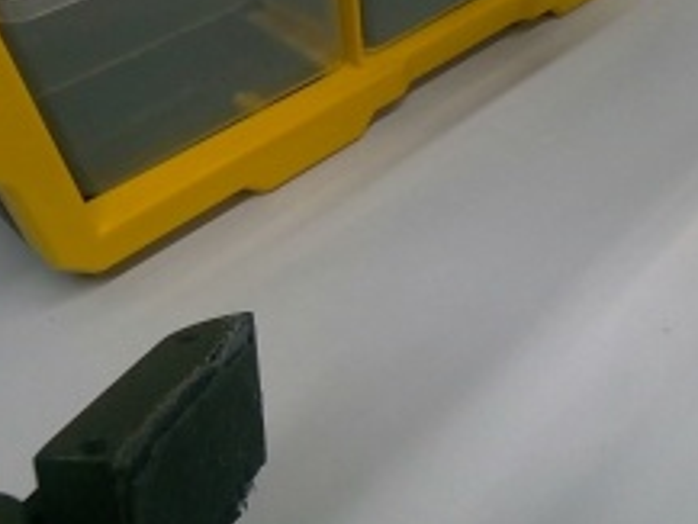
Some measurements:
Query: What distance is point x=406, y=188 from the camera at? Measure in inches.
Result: Somewhere near 10.9 inches.
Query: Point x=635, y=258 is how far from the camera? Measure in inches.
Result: Its depth is about 9.6 inches.
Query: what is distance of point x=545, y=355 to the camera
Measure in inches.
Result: About 8.6 inches.
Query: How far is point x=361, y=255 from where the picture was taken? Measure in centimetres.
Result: Close to 25.5 centimetres.
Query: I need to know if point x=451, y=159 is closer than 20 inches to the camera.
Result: Yes.
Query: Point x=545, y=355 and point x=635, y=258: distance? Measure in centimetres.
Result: About 5.7 centimetres.
